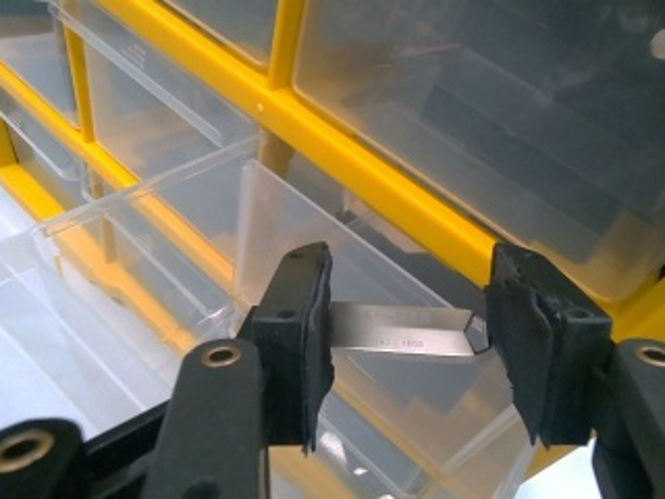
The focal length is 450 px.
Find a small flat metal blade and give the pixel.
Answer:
(404, 329)

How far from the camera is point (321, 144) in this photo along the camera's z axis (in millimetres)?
136

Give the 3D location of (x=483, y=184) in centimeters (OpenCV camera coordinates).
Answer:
(3.9, -1.7, 11.4)

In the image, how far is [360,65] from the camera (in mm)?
122

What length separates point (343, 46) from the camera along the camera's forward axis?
4.84 inches

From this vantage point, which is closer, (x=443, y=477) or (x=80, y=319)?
(x=80, y=319)

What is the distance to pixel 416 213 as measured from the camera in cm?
12.4

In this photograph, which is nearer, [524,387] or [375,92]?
[524,387]

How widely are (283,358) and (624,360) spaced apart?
5.2cm

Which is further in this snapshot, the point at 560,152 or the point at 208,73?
the point at 208,73

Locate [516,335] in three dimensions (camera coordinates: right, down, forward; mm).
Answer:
(35, 16, 82)

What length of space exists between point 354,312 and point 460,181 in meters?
0.050

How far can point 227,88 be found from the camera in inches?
5.98

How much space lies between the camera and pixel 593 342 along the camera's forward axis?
0.067 metres

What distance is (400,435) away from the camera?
0.178 m

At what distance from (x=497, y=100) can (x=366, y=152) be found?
42 mm

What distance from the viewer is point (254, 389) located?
0.203ft

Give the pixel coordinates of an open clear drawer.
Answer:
(185, 263)
